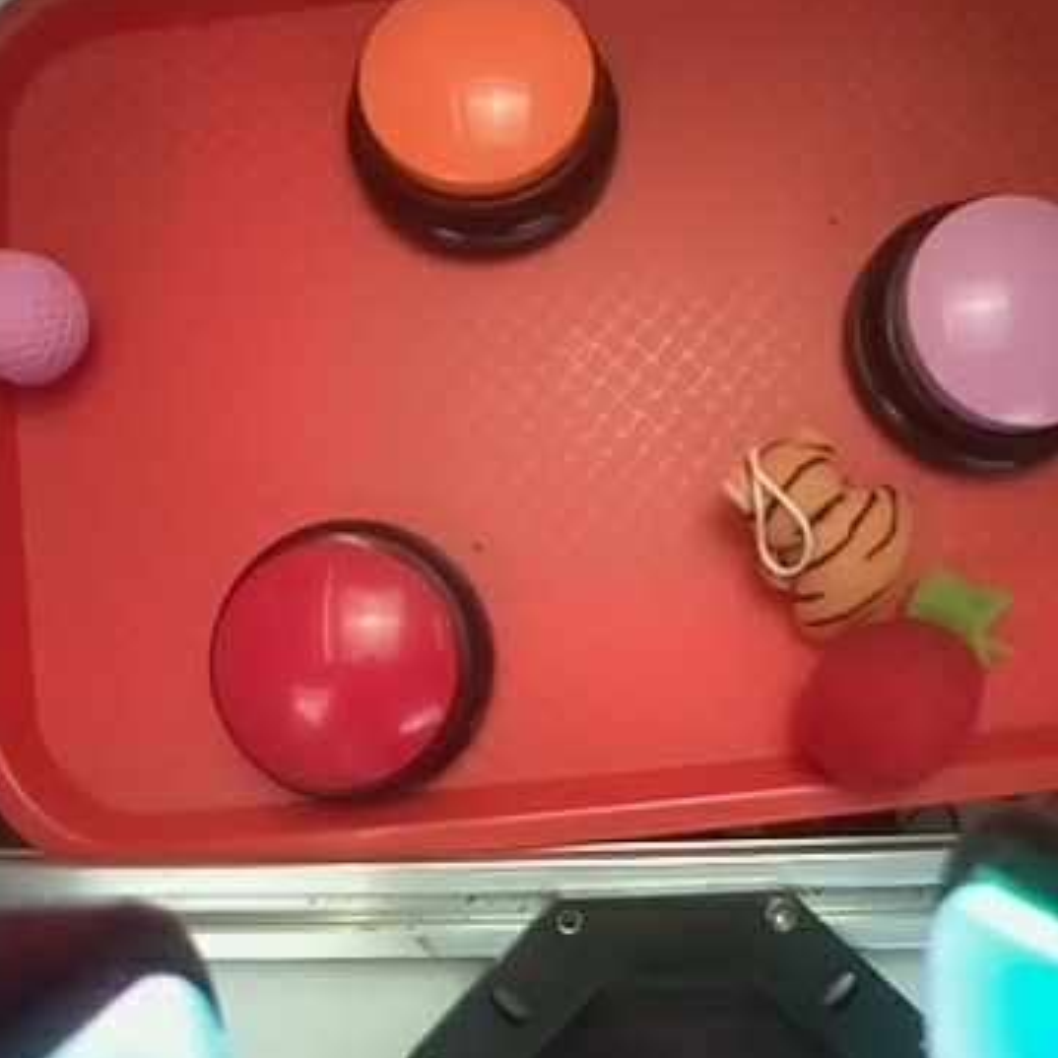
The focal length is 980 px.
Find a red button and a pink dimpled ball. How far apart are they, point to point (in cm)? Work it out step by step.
Red button: pixel (347, 654), depth: about 27.1 cm
Pink dimpled ball: pixel (16, 317), depth: about 28.5 cm
Offset across the image: about 14.6 cm
Depth offset = 28.5 - 27.1 = 1.4 cm
Distance = sqrt(offset across the image^2 + depth offset^2) = sqrt(14.6^2 + 1.4^2) = 14.7 cm
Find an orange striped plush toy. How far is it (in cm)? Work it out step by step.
Position in the image: (820, 533)
Edge pixels: (758, 558), (905, 496)
Size in the image = sqrt((905 - 758)^2 + (558 - 496)^2) = 160 px
Actual size: about 4.8 cm
Depth = focal length * actual size / size in the image = 980 * 4.8 / 160 = 29.4 cm
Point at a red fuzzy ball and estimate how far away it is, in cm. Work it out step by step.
Position in the image: (882, 701)
Edge pixels: (854, 789), (925, 620)
Size in the image = sqrt((925 - 854)^2 + (789 - 620)^2) = 183 px
Actual size: about 5.4 cm
Depth = focal length * actual size / size in the image = 980 * 5.4 / 183 = 28.9 cm
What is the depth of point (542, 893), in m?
0.286
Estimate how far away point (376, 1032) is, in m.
0.293
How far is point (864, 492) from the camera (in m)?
0.289
